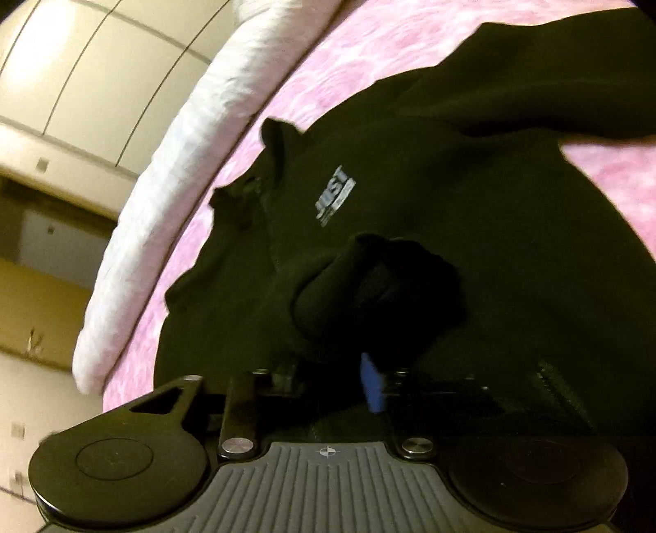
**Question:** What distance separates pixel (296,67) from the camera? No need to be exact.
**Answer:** 44 centimetres

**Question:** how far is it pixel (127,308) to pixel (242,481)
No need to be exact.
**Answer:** 76 centimetres

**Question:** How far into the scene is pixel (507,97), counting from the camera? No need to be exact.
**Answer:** 14 centimetres

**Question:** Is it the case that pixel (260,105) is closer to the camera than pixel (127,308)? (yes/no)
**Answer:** yes

